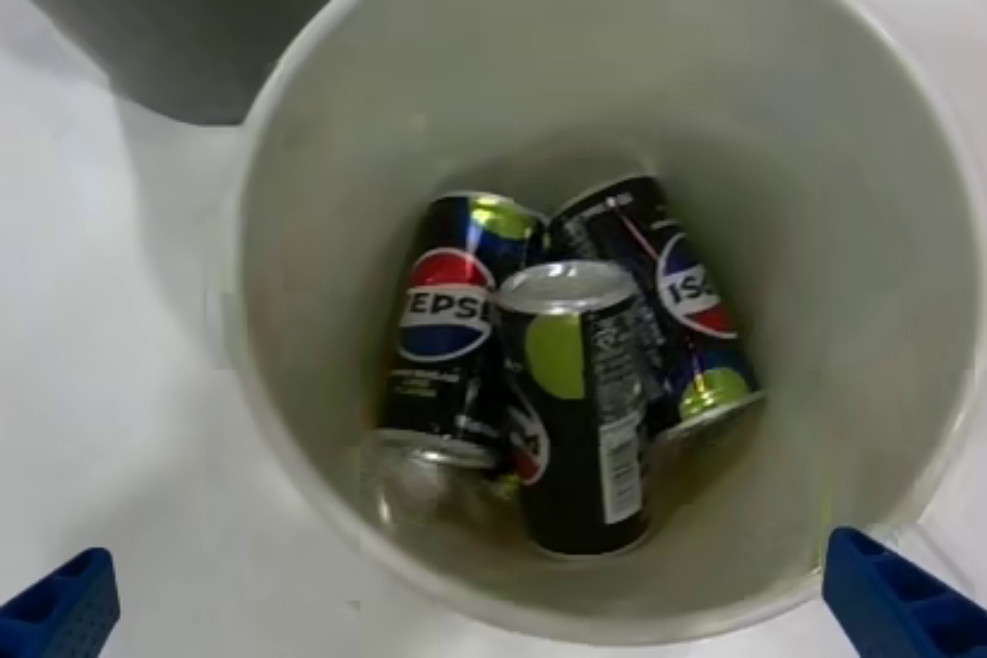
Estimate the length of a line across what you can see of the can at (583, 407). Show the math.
Physical span ~ 4.7 cm
Edges: (510, 413), (642, 404)
Span in pixels = sqrt((642 - 510)**2 + (413 - 404)**2) = 132 px
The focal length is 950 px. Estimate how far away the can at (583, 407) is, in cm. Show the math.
Depth = focal length * physical span / span in pixels = 950 * 4.7 / 132 = 33.8 cm
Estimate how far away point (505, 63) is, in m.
0.34
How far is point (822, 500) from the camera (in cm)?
27.3
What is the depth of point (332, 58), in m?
0.28
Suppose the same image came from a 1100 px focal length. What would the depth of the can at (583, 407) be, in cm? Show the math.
Depth = focal length * physical span / span in pixels = 1100 * 4.7 / 132 = 39.2 cm
